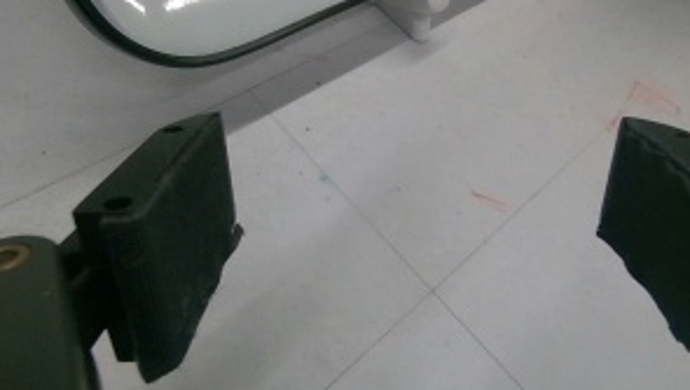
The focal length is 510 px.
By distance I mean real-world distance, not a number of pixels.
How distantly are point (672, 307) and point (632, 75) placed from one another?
181 millimetres

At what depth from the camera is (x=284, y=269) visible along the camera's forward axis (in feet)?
0.485

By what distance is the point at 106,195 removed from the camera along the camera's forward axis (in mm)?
77

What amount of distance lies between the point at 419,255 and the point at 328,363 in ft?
0.144

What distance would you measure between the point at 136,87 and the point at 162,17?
0.136 feet

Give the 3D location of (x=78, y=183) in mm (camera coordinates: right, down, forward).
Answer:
(-75, -3, 150)

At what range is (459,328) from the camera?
0.488 ft

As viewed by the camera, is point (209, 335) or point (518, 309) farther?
point (518, 309)

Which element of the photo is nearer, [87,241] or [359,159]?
[87,241]

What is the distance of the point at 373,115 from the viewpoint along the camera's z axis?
18.4cm

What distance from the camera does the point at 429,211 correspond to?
16.8cm

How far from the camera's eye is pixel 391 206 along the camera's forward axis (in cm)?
16.6

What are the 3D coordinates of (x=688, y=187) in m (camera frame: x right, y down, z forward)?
(0.055, -0.001, 0.077)

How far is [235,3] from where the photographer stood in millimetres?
147

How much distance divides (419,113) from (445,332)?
8.2 cm

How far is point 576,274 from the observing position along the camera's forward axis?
16.6cm

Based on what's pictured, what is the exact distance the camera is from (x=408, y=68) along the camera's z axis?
0.654 feet

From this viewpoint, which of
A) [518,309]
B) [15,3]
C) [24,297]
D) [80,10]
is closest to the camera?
[24,297]

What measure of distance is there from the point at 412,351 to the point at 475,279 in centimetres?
3.2

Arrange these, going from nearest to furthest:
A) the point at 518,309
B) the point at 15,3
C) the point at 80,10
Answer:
the point at 80,10 < the point at 518,309 < the point at 15,3

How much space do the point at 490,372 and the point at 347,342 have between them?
0.043 m

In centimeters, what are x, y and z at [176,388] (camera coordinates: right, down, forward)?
(-4.1, 4.7, 12.7)

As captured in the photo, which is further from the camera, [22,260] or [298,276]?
[298,276]
